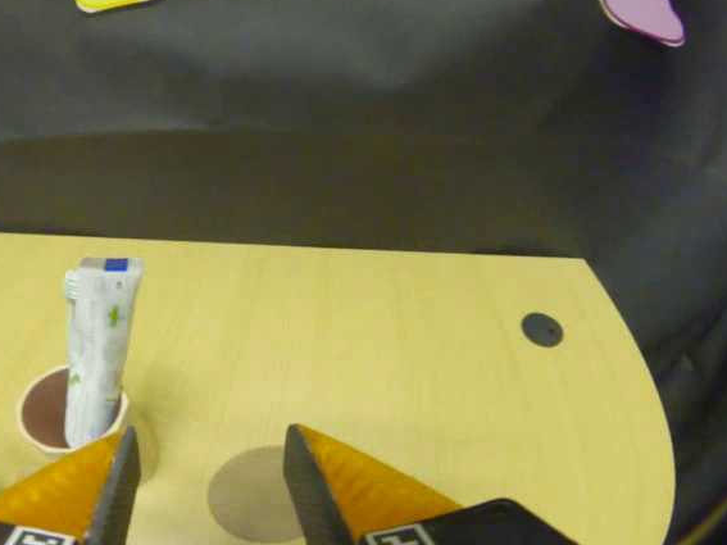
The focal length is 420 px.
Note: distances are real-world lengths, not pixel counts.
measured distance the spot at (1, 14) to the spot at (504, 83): 60.0 centimeters.
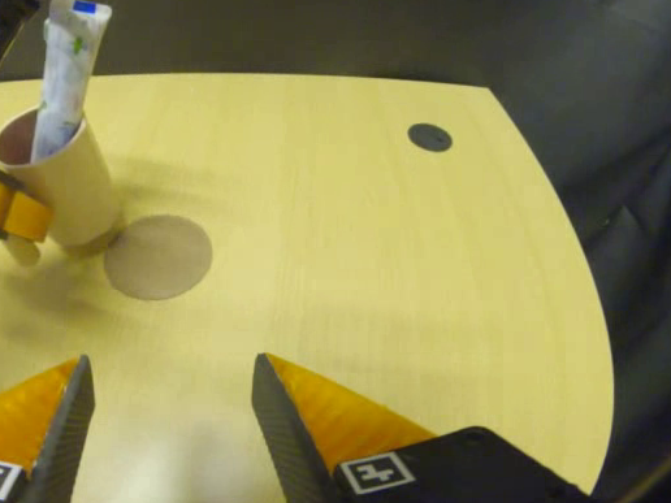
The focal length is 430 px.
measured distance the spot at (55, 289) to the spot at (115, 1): 43.4 centimeters.
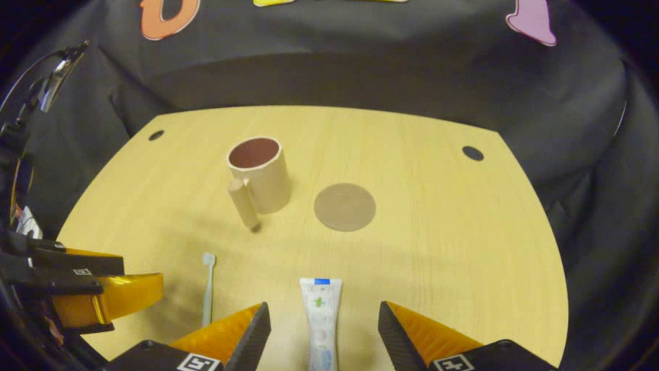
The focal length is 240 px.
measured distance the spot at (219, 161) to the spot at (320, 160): 20.9 centimeters.
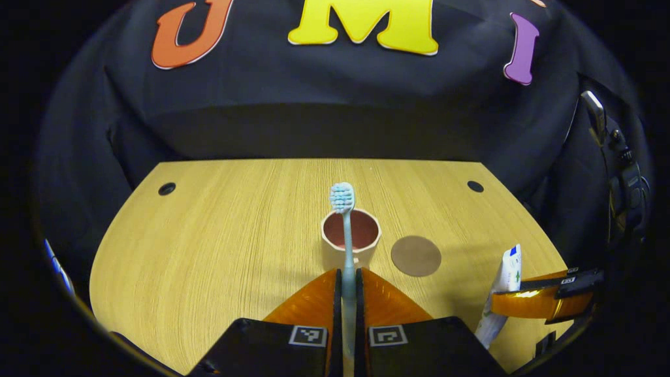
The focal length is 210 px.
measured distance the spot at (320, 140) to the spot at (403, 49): 32.4 centimeters.
